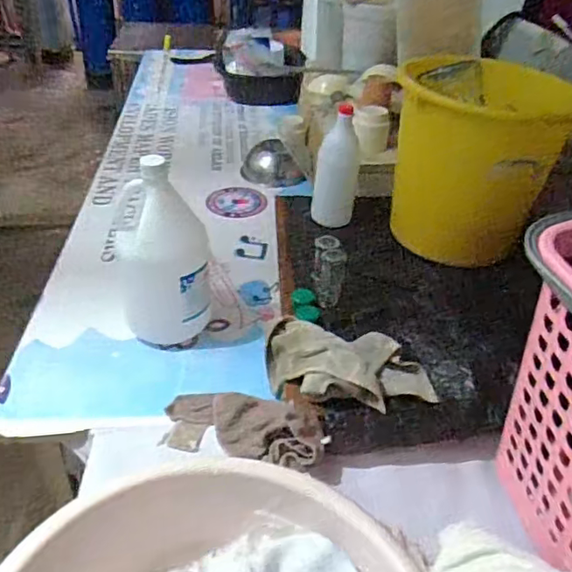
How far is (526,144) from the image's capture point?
908mm

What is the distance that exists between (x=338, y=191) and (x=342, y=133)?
0.12 meters

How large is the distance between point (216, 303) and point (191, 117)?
102.9 cm

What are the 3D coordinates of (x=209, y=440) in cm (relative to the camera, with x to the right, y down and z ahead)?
(-10.9, 22.1, 80.8)

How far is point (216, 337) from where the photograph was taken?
101.8 centimetres

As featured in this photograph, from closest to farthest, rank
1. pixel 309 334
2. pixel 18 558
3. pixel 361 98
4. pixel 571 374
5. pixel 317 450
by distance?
pixel 18 558 < pixel 571 374 < pixel 317 450 < pixel 309 334 < pixel 361 98

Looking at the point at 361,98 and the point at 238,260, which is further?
the point at 361,98

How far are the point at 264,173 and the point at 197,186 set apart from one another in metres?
0.18

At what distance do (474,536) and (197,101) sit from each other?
5.685 ft

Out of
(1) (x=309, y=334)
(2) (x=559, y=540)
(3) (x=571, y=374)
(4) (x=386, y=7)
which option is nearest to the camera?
(3) (x=571, y=374)

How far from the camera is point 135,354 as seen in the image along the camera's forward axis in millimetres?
988

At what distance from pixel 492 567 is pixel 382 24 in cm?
141.6

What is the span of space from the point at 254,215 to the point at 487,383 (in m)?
0.71

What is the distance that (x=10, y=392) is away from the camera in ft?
2.94

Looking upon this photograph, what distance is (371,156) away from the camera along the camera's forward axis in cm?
127.1

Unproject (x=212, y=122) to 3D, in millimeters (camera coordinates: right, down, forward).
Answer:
(-241, -541, 1866)

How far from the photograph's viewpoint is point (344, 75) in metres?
1.58

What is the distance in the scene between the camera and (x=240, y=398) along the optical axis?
85.4 cm

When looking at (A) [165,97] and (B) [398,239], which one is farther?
(A) [165,97]

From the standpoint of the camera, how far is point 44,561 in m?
0.57

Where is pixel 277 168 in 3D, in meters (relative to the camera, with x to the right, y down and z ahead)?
(-0.022, -0.316, 1.520)

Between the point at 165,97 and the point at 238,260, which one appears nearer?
the point at 238,260

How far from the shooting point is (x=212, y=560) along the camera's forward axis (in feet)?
2.03
